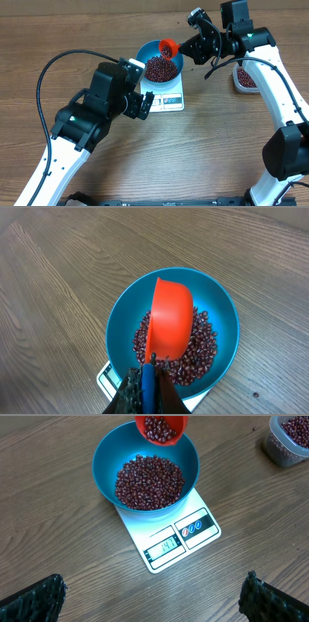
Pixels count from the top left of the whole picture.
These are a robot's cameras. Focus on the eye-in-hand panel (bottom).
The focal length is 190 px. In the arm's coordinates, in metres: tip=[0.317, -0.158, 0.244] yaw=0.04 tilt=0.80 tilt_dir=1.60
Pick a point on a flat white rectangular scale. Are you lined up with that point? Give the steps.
Flat white rectangular scale: at (167, 545)
Spot straight below the gripper: (153, 585)
Error right in the image ≈ 0.023 m
Error up in the image ≈ 0.070 m
Image right, in the arm's axes = (cos(yaw), sin(yaw)) = (cos(0.04), sin(0.04)) = (0.999, 0.040)
Image up, in the arm's axes = (-sin(yaw), cos(yaw)) = (-0.040, 0.999)
Move = error right × image right + error up × image up = 0.023 × (0.999, 0.040) + 0.070 × (-0.040, 0.999) = (0.020, 0.071) m
Target = tip + move = (0.317, -0.158) + (0.020, 0.071) = (0.337, -0.087) m
Distance to move = √(0.020² + 0.071²) = 0.074 m
Lined up (within 0.02 m)? 0.074 ≥ 0.02, so no
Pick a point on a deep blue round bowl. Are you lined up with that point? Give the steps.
Deep blue round bowl: at (100, 467)
Spot straight below the gripper: (153, 585)
Error right in the image ≈ -0.090 m
Error up in the image ≈ 0.183 m
Image right, in the arm's axes = (cos(yaw), sin(yaw)) = (cos(0.04), sin(0.04)) = (0.999, 0.040)
Image up, in the arm's axes = (-sin(yaw), cos(yaw)) = (-0.040, 0.999)
Move = error right × image right + error up × image up = -0.090 × (0.999, 0.040) + 0.183 × (-0.040, 0.999) = (-0.097, 0.179) m
Target = tip + move = (0.317, -0.158) + (-0.097, 0.179) = (0.220, 0.021) m
Distance to move = √((-0.097)² + 0.179²) = 0.204 m
Lined up (within 0.02 m)? 0.204 ≥ 0.02, so no
